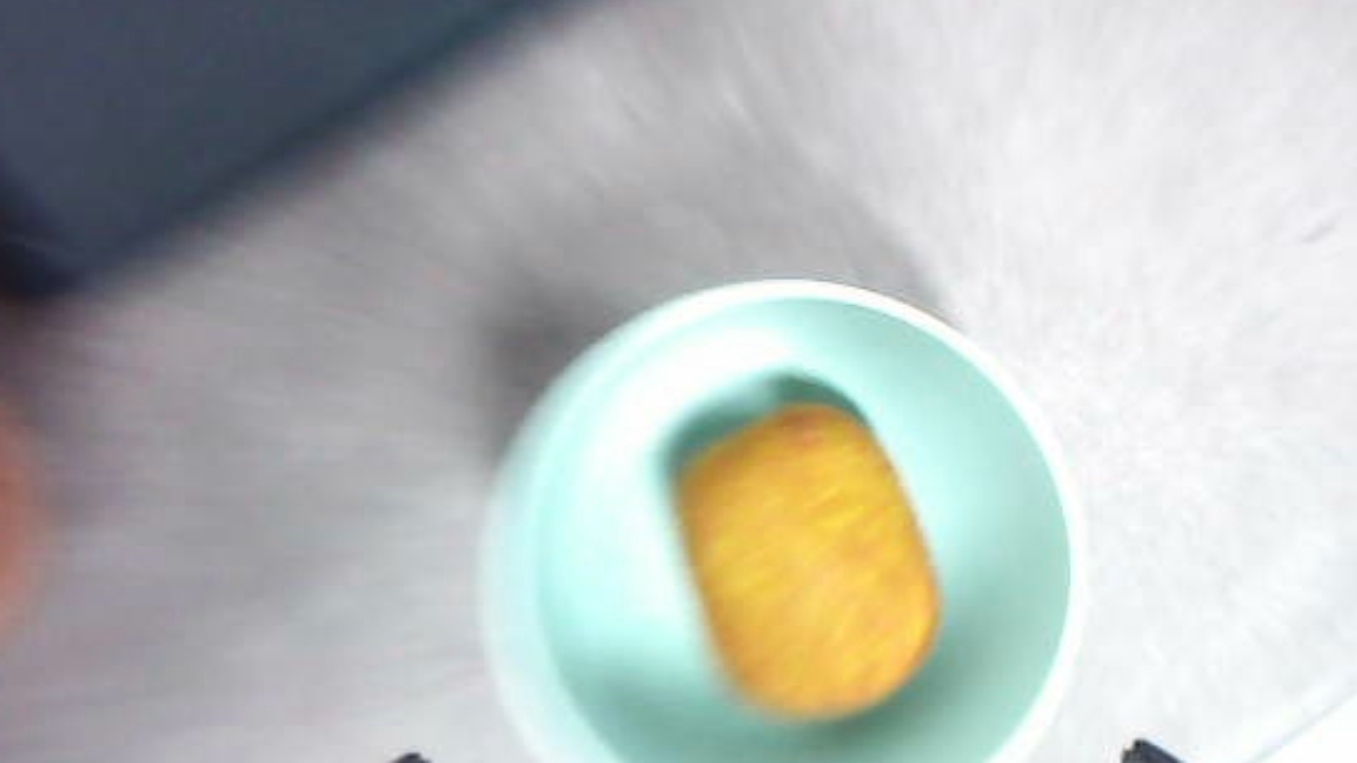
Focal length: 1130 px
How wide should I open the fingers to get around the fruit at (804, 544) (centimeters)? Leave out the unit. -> 5.1
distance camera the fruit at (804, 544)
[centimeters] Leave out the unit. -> 24.6
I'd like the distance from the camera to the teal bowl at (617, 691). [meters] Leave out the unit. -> 0.268
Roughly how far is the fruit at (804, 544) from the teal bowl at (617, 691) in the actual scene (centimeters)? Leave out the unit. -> 6.0
